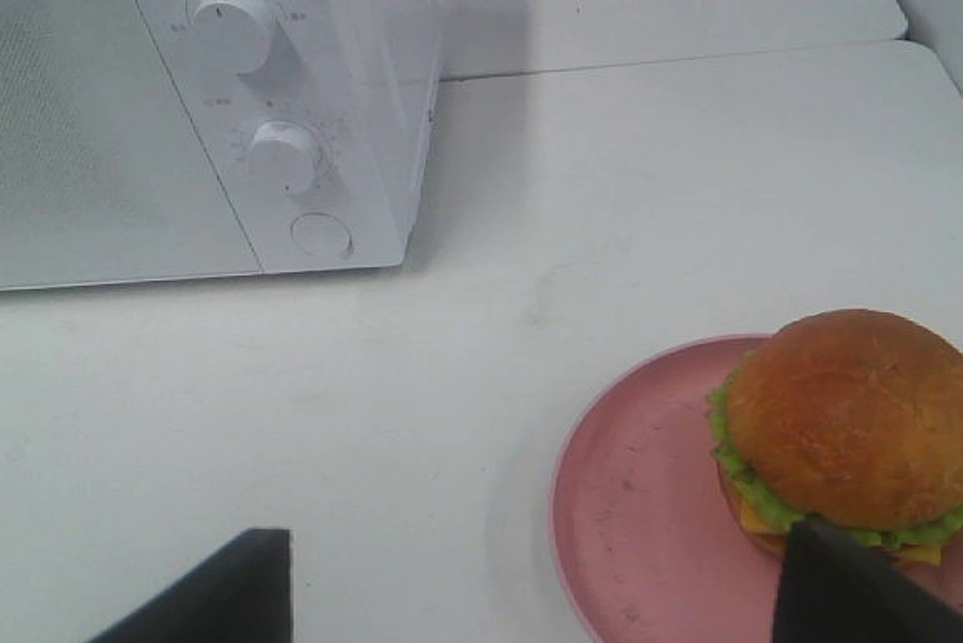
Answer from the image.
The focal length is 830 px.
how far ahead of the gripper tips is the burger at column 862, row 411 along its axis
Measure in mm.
approx. 191mm
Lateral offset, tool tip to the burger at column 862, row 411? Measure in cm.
right by 13.0cm
